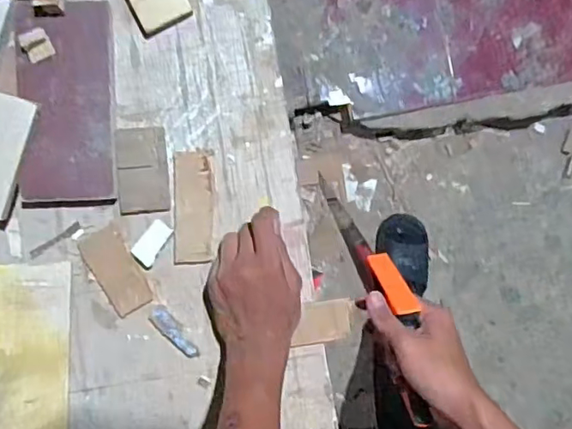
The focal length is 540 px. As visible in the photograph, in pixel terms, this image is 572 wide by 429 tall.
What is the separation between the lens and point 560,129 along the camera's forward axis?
1259 millimetres

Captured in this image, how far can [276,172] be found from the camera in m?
0.551

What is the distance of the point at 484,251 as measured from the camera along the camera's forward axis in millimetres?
1279

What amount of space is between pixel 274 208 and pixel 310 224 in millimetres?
714

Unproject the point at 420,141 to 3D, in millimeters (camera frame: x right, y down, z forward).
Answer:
(305, -167, 1245)

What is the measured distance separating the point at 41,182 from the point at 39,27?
14.8 centimetres

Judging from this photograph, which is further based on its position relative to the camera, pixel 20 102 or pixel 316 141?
pixel 316 141

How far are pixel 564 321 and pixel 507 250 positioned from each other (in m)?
0.212

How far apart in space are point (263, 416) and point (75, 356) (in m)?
0.225

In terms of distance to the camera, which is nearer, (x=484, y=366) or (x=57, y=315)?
(x=57, y=315)

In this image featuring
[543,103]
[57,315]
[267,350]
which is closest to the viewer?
[267,350]

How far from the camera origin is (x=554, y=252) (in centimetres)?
127.9

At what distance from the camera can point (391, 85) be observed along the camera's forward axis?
1.153m

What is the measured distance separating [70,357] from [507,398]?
104.6 centimetres

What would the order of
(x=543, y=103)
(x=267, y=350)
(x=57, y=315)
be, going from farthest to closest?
(x=543, y=103) → (x=57, y=315) → (x=267, y=350)

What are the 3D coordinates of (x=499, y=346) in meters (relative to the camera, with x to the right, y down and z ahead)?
(0.487, 0.300, 1.271)

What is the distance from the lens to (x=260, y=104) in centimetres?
54.6

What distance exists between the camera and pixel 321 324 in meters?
0.557

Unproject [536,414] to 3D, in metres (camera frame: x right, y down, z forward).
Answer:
(0.571, 0.456, 1.277)

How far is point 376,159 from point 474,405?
0.853 meters

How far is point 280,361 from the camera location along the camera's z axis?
488 mm

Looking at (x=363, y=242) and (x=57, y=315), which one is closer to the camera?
(x=57, y=315)

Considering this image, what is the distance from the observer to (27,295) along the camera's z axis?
518 millimetres
